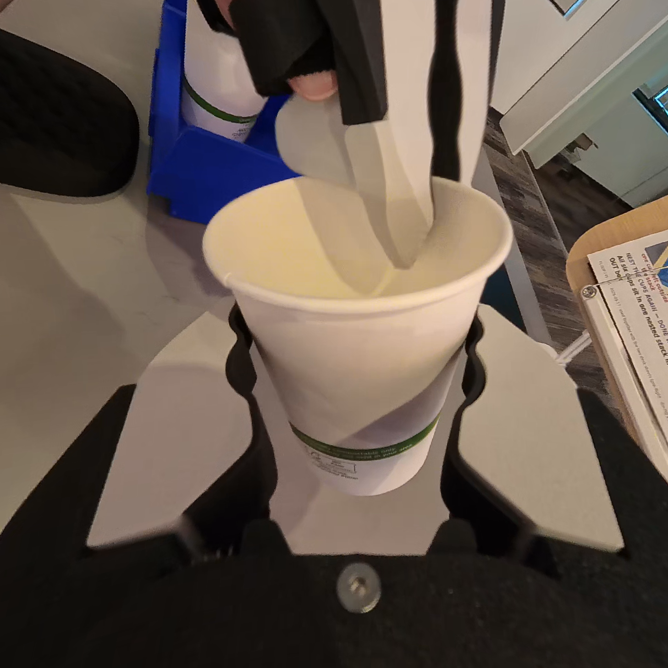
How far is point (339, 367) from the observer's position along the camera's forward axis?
96 mm

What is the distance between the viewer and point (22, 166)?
0.257 metres

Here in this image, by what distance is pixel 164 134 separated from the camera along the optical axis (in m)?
0.272

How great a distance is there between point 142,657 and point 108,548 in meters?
0.020

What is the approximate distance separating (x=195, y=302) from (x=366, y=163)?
219mm

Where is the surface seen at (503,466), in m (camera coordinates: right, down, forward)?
(0.032, 0.025, 0.067)

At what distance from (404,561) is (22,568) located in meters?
0.055

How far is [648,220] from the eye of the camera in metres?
0.335

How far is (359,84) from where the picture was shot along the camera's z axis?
9.5cm

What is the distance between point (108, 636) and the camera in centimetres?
4.6

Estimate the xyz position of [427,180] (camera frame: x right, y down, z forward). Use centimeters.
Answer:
(3.1, -5.1, 11.9)

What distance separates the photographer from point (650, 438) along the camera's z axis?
282 millimetres

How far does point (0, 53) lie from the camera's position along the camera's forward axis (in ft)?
0.907

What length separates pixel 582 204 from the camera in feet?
11.501

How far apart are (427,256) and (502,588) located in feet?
0.346

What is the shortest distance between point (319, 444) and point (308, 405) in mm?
24

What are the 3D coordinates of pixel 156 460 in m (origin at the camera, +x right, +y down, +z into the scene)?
(-0.033, 0.023, 0.072)

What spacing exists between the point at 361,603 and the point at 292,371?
62 millimetres
